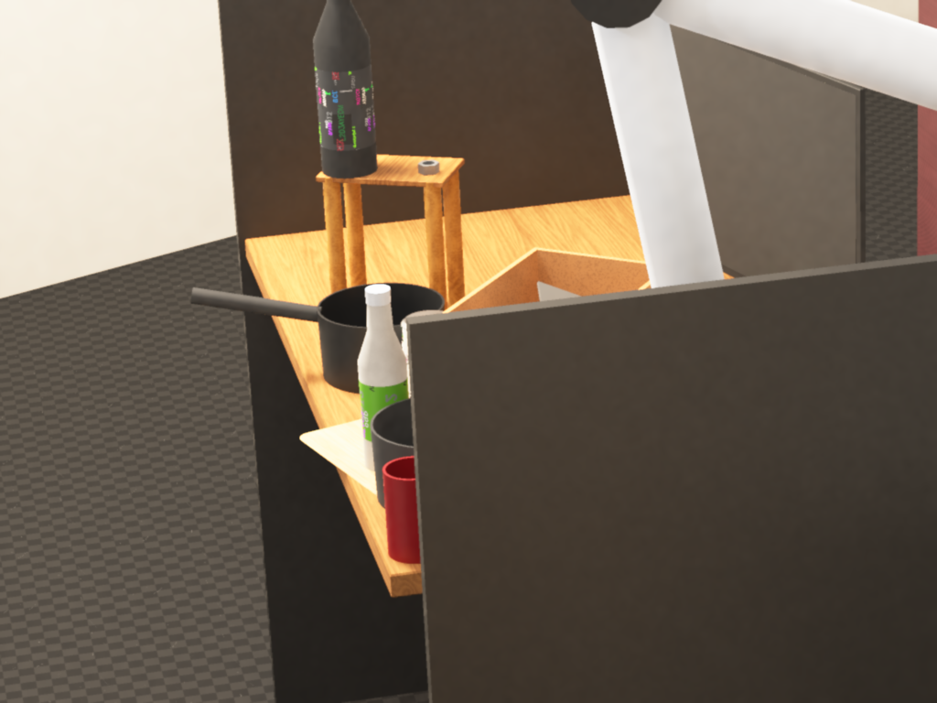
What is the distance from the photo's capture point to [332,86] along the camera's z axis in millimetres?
4132

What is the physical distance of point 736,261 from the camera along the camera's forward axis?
412.3cm

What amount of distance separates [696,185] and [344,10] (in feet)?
2.843

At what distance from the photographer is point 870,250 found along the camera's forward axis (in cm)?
680.0

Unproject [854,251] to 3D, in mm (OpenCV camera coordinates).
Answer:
(484, -126, 3865)

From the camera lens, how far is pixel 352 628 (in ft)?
16.092

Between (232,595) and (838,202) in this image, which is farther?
(232,595)

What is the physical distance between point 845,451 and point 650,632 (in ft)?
0.927

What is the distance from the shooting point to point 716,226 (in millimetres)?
4147

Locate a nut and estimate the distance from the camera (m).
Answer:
(428, 167), 4.168 m

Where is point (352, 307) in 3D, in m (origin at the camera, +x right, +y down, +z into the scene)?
(-0.156, -0.060, 4.153)

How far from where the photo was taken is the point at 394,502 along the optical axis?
353.0 cm

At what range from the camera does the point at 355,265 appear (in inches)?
170.00

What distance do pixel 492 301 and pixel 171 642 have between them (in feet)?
4.807

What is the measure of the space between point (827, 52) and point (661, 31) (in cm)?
18.1

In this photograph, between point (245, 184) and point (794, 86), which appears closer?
point (794, 86)

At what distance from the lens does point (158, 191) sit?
6954 millimetres

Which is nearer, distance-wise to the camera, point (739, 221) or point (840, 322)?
point (840, 322)
